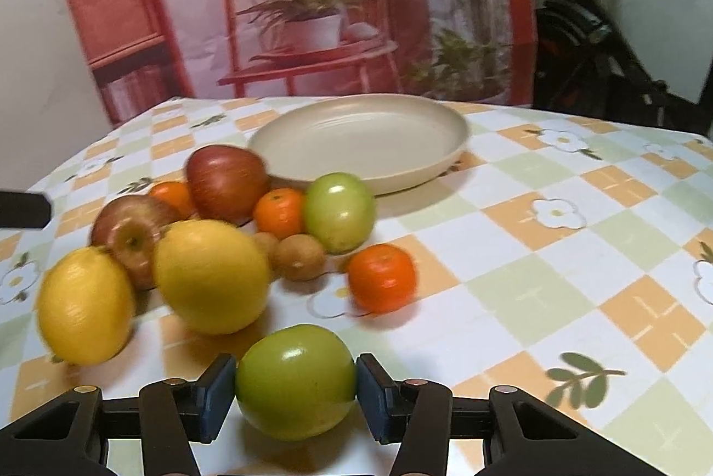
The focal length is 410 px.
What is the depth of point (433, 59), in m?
0.974
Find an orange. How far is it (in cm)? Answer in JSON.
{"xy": [383, 279], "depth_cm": 19.8}
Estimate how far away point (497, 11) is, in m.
0.908
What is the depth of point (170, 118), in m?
0.589
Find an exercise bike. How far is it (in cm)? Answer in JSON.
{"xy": [590, 73], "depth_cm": 89.3}
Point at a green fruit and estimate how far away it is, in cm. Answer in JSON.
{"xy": [294, 378], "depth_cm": 12.4}
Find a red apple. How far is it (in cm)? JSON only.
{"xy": [227, 177], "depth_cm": 26.6}
